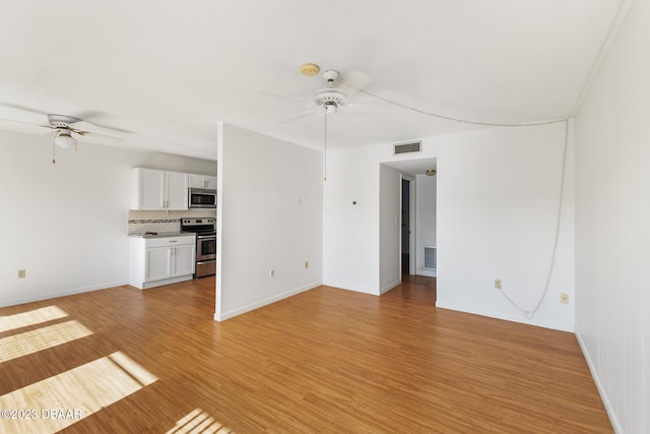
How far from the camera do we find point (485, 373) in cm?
249

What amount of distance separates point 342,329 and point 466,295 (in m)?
1.86

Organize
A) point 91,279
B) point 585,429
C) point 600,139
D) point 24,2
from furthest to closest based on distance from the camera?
point 91,279 > point 600,139 > point 585,429 > point 24,2

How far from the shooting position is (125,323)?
352 centimetres

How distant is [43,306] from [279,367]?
3.92 m

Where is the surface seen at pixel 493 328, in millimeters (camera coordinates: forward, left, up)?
(3432, -1987, -1321)

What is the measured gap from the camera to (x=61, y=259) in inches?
182

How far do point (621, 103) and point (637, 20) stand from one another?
0.47 m

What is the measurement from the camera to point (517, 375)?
2.46 metres

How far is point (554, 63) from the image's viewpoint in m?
2.13

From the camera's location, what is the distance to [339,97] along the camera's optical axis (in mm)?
2354

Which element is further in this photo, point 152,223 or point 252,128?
point 152,223

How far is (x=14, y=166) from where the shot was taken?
13.8 ft

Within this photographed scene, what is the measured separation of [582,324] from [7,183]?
7.38 meters

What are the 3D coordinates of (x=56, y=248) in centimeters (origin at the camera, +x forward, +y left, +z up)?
(457, 423, -50)

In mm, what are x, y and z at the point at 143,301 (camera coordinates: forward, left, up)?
(4418, 2760, -1283)

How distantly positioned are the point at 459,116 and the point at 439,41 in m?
1.65

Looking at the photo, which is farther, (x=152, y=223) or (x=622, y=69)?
(x=152, y=223)

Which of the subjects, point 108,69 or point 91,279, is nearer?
point 108,69

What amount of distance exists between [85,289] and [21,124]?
104 inches

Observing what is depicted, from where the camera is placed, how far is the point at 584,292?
9.19ft

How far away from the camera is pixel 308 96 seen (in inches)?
107

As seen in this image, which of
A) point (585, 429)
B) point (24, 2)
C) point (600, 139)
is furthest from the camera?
point (600, 139)
